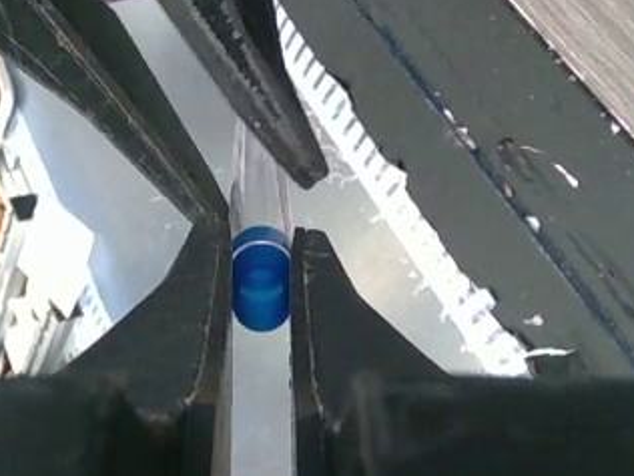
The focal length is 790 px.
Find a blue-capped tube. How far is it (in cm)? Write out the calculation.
Position in the image: (261, 203)
Edges: (231, 226), (289, 226)
Apparent span = 289 - 231 = 58 px
Real span ~ 1.1 cm
Depth = focal length * real span / apparent span = 790 * 1.1 / 58 = 15.0 cm
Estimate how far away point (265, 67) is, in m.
0.164
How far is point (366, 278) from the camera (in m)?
0.429
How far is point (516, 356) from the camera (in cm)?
35.4
